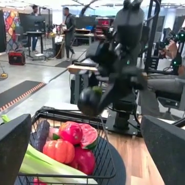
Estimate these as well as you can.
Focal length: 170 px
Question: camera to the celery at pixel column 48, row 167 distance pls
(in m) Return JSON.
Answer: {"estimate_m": 0.348}

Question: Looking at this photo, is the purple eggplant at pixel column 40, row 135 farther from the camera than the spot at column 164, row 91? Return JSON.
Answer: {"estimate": false}

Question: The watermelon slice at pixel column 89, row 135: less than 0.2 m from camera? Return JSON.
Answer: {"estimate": false}

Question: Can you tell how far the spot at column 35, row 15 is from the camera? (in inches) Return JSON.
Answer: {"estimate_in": 201.2}

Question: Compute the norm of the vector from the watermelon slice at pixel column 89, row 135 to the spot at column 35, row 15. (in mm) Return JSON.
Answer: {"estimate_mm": 5579}

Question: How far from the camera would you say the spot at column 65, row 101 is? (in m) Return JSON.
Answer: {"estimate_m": 2.896}

